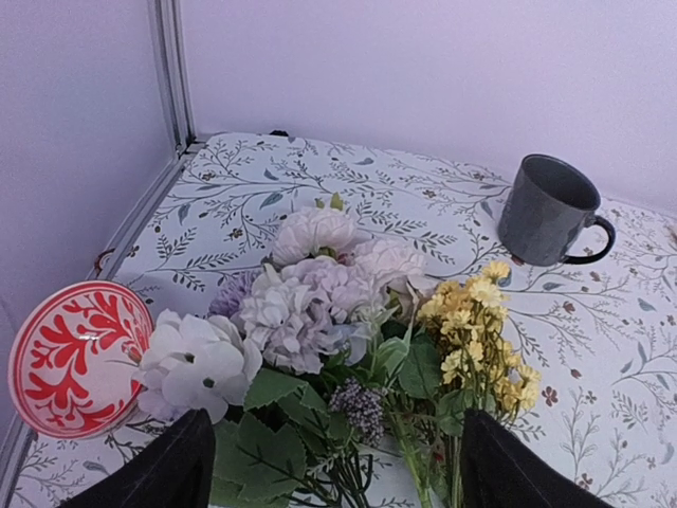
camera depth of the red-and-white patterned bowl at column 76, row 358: 21.2 cm
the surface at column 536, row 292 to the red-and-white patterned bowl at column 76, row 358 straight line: 40.5 cm
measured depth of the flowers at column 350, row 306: 16.6 cm
